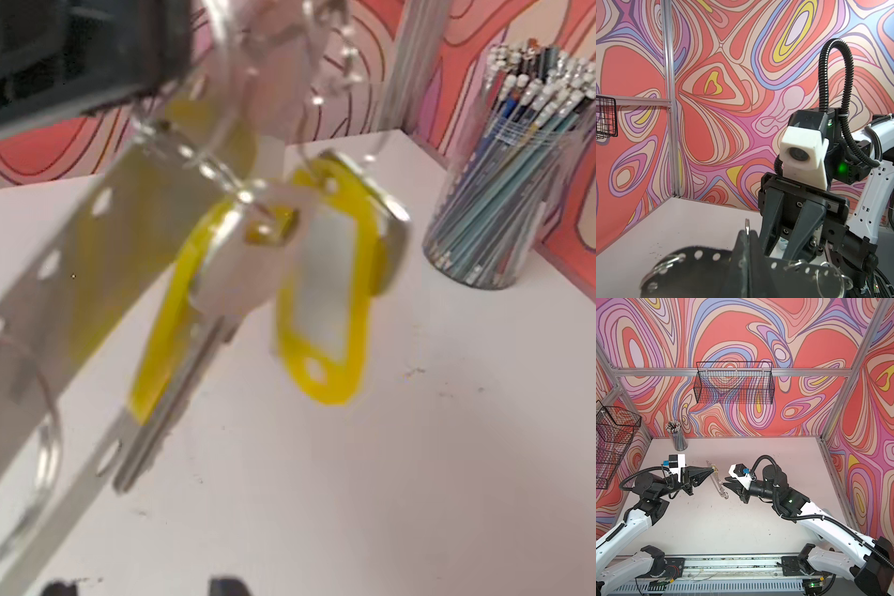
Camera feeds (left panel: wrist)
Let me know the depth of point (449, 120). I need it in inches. The camera is 33.9 in from point (449, 120).
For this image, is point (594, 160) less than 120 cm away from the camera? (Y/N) Y
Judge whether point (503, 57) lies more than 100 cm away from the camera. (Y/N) N
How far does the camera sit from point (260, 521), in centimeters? Roughly 47.4 cm from the viewpoint.
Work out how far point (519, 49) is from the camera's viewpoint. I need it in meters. Maybe 0.608 m.
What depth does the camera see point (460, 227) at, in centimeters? 66.8 cm.
